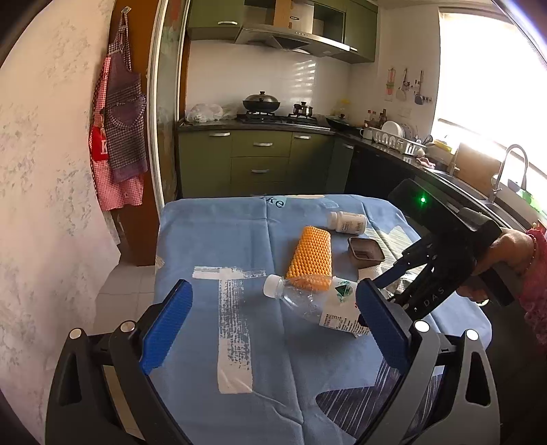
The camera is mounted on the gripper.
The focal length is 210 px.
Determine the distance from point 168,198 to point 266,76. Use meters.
1.46 m
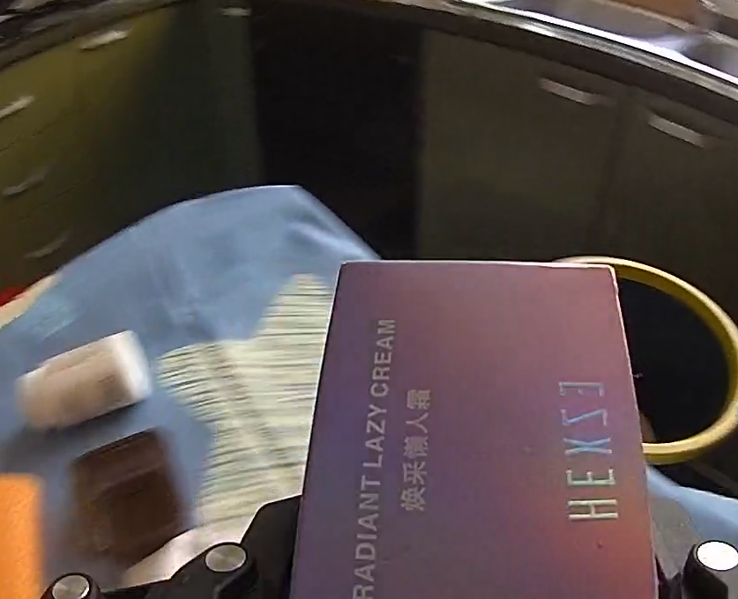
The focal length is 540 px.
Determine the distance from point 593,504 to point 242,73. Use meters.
1.54 m
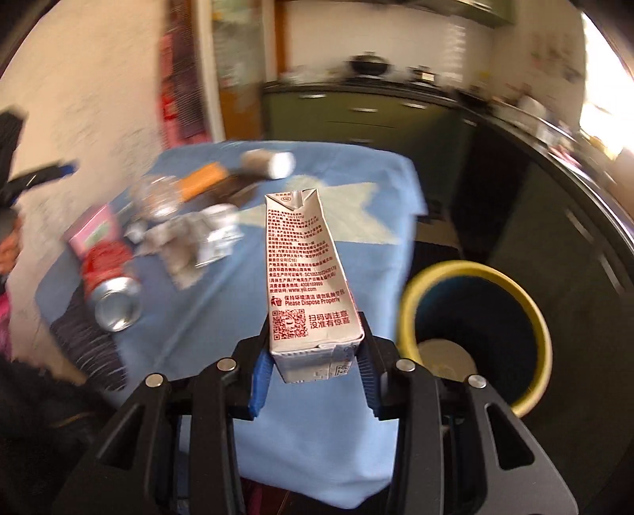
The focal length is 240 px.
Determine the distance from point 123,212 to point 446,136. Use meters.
1.67 m
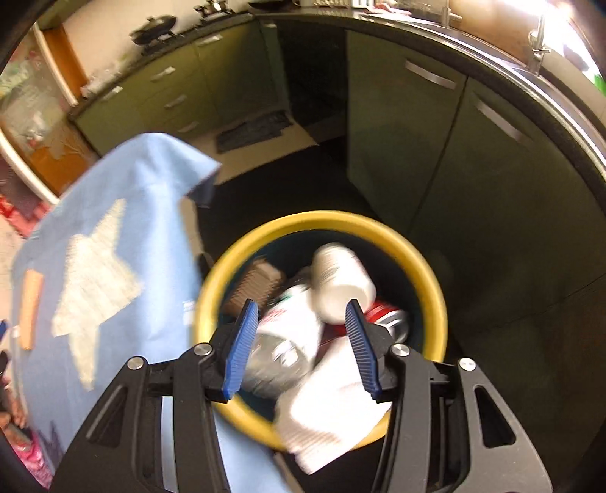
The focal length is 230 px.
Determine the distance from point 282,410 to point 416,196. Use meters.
0.62 m
